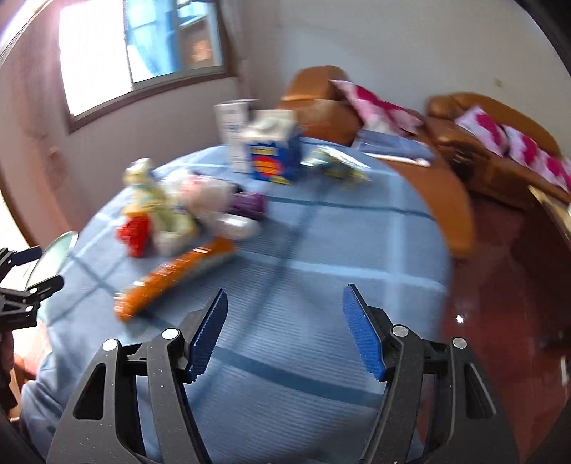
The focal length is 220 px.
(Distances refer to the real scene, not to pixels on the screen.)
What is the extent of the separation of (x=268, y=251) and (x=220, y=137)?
2.186 meters

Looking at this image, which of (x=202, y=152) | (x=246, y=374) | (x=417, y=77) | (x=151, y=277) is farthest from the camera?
(x=417, y=77)

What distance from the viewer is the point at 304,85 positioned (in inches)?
45.90

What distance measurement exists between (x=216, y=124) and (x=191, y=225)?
6.933 feet

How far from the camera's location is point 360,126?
113.9 centimetres

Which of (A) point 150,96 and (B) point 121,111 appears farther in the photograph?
(A) point 150,96

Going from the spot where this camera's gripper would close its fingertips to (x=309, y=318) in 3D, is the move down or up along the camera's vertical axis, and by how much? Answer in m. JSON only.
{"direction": "down", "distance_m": 0.028}

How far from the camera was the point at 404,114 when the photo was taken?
1.339 meters

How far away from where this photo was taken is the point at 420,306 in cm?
14.6

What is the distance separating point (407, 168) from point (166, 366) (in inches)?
39.04

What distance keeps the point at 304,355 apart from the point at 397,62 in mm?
2633

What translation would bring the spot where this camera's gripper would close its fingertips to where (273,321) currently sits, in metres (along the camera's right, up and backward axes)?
(-0.008, -0.032, -0.034)

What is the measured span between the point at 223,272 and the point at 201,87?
6.895 feet

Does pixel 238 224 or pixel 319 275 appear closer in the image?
pixel 319 275

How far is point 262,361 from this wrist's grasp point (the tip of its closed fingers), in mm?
55

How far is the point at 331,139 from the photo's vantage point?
41.04 inches

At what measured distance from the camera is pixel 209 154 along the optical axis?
18.89 inches

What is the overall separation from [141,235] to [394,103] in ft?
8.456

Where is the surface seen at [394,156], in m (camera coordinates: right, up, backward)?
(0.523, 0.365, -0.889)

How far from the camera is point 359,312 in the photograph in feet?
0.294

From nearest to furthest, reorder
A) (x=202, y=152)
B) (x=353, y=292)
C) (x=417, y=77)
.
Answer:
(x=353, y=292), (x=202, y=152), (x=417, y=77)

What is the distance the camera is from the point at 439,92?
1.532m

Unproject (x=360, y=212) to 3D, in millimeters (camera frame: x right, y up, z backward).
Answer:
(94, 27, -253)

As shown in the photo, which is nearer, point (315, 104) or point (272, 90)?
point (315, 104)

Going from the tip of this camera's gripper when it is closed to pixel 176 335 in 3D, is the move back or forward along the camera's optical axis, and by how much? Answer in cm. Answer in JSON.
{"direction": "back", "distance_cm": 6.0}

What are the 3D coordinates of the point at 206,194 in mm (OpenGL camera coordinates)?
(-82, 43, -227)

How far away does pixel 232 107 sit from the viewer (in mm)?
307
